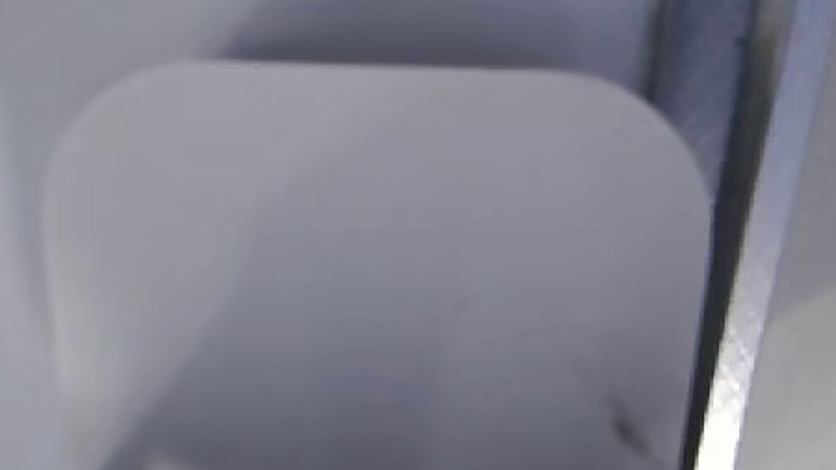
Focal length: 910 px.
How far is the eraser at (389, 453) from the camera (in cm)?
9.2
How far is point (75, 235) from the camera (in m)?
0.086
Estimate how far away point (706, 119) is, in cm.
10.7
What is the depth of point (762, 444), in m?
0.138
